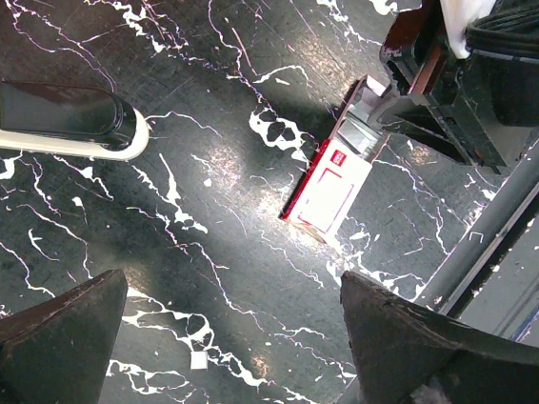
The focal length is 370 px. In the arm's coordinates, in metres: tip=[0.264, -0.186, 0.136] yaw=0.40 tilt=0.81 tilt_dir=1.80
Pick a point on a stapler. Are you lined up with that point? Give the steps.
Stapler: pixel (31, 116)
Going straight down, the gripper lands at: (202, 245)
Gap right in the image ~ -0.095 m
Gap up in the image ~ 0.075 m
Image right, in the arm's axes = (cos(yaw), sin(yaw)) = (cos(0.40), sin(0.40)) = (0.921, 0.389)
Image up, in the arm's axes = (-sin(yaw), cos(yaw)) = (-0.389, 0.921)
Move = gap right * image right + gap up * image up = -0.095 * (0.921, 0.389) + 0.075 * (-0.389, 0.921) = (-0.117, 0.032) m
Goal = tip + move = (0.264, -0.186) + (-0.117, 0.032) = (0.147, -0.154) m
Length of the move = sqrt((-0.117)**2 + 0.032**2) = 0.121 m
Lined up (within 0.02 m)? 0.121 >= 0.02, so no
